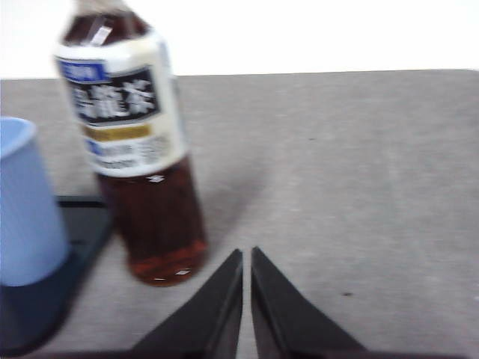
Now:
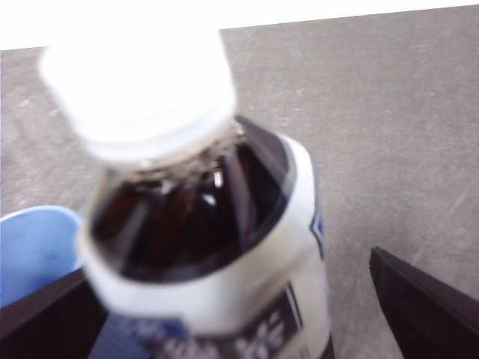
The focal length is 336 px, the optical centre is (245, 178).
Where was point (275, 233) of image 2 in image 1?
[144, 38]
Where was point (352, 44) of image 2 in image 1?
[235, 89]
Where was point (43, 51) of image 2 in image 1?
out of view
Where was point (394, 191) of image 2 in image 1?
[255, 162]
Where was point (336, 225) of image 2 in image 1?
[214, 181]
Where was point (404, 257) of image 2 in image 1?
[257, 193]
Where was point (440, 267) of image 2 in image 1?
[278, 195]
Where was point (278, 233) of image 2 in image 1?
[145, 39]
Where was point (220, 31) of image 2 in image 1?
hidden
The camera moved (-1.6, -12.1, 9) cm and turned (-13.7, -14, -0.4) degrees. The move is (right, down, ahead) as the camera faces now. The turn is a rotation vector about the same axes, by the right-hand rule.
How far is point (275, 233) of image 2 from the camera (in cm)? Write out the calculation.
Same point in image 1: (144, 38)
Lens distortion: small
Without the rotation = (144, 38) rotated by (13.7, 14, 0.4) degrees = (223, -60)
Parallax in y = -60 - 233 = -293 px
Pixels from centre = -60 - 178 = -238 px
Depth = (focal length · move down - pixels from centre · move ahead) / parallax = (336 · (-12.1) - (-238) · 9) / (-293) = (-4065.6 - (-2142)) / (-293) = -1923.6 / (-293) = 6.6 cm
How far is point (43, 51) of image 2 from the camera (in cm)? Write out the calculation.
Same point in image 1: out of view, so can't triangulate
Estimated depth ≈ 63.8 cm
